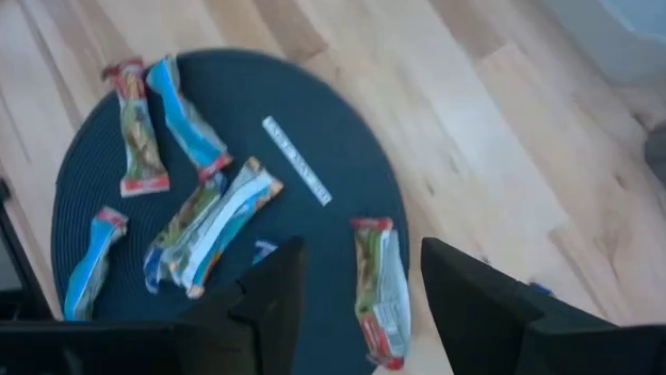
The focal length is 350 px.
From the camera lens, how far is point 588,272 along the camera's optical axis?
0.268 m

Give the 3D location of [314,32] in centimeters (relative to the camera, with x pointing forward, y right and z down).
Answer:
(31.7, -1.7, -14.2)

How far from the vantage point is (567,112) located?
274 millimetres

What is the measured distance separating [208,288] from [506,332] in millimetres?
314

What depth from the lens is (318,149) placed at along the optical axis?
0.311 m

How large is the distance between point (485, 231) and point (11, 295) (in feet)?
1.627

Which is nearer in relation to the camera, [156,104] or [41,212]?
[156,104]

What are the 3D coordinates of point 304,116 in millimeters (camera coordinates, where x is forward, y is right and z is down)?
(314, -26, -64)

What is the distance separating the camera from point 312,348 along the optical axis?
0.307m

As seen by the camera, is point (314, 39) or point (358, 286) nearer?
point (358, 286)

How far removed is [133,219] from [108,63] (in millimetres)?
168

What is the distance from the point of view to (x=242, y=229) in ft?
1.059

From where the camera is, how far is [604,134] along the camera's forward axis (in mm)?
268

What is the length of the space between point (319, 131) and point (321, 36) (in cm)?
8.7

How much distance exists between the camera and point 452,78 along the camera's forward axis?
11.50 inches

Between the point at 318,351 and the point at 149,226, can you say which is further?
the point at 149,226

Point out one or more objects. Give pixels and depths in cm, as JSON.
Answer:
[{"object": "orange-brown bar", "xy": [378, 290], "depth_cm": 27.6}]

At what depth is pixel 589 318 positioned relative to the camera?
6.1 cm
